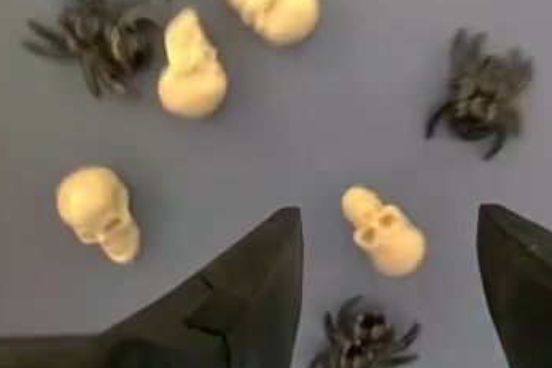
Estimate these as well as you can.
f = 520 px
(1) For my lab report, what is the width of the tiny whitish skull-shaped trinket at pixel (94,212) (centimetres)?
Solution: 1.6 centimetres
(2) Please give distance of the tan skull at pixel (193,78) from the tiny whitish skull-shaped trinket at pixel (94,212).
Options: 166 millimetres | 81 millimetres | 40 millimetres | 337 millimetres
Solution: 40 millimetres
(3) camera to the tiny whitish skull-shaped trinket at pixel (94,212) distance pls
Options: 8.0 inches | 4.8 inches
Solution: 4.8 inches
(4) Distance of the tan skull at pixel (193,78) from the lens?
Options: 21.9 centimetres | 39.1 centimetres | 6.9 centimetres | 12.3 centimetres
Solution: 12.3 centimetres
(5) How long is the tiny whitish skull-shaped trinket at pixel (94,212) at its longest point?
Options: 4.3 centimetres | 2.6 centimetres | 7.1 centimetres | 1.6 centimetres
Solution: 2.6 centimetres
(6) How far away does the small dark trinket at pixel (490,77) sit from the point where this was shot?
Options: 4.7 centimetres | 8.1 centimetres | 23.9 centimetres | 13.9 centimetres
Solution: 13.9 centimetres
